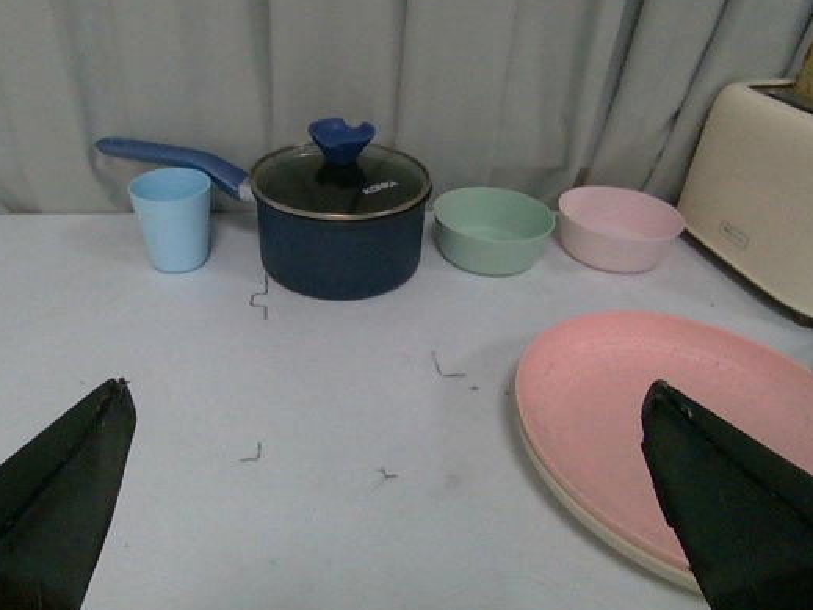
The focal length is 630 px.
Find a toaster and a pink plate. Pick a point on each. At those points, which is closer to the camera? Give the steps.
Toaster: pixel (747, 204), depth ≈ 58.8 cm
Pink plate: pixel (588, 370), depth ≈ 47.3 cm
Comparison: 47.3 < 58.8
Closer to the camera: pink plate
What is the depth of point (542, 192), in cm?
71.2
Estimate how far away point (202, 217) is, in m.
0.602
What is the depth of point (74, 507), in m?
0.081
